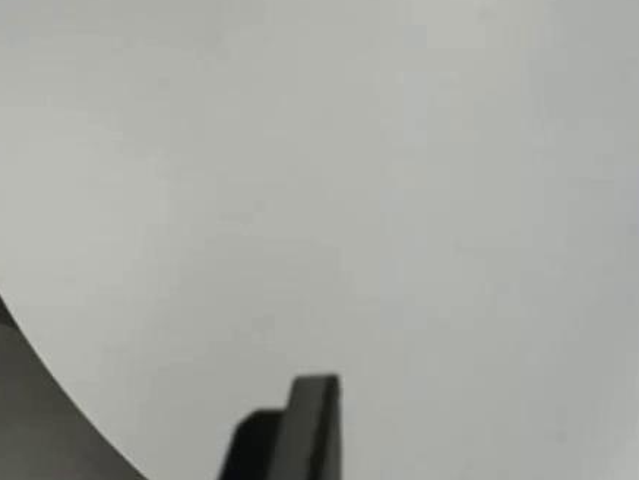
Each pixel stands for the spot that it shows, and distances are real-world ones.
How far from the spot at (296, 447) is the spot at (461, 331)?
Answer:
Straight line: 56.8 cm.
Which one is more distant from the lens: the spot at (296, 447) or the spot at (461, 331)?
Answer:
I'd go with the spot at (461, 331).
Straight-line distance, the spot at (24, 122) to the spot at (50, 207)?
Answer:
Somewhere around 5.5 cm.
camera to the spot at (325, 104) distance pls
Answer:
Estimated at 66.4 cm.
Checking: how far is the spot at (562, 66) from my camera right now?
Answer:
The depth is 63.4 cm.
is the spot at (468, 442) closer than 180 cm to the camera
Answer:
yep
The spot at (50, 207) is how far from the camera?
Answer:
Roughly 71.2 cm.
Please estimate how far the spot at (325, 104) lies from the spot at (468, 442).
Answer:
I get 24.5 cm.
